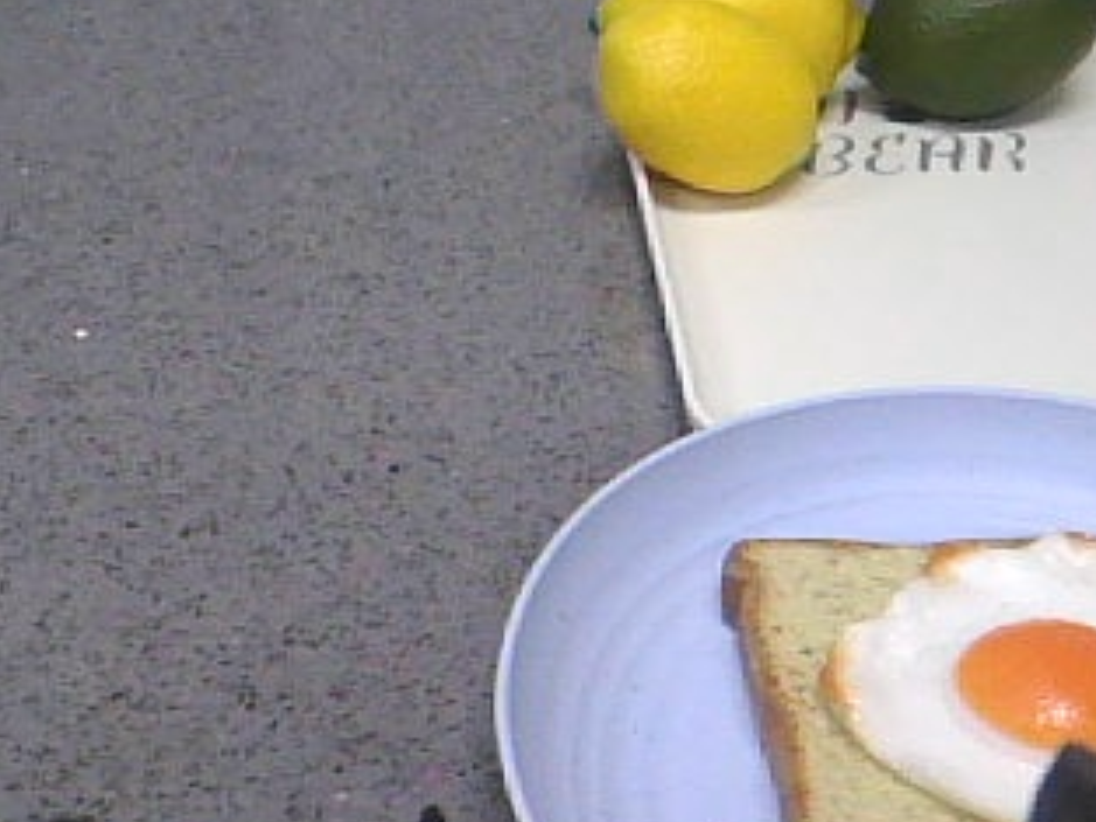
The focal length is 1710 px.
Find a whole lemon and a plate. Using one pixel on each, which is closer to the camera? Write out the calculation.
Whole lemon: pixel (705, 92), depth: about 52.9 cm
Plate: pixel (635, 774), depth: about 36.3 cm
Comparison: 36.3 < 52.9
Closer: plate
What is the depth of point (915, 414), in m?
0.43
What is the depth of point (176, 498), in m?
0.44
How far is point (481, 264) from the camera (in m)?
0.53
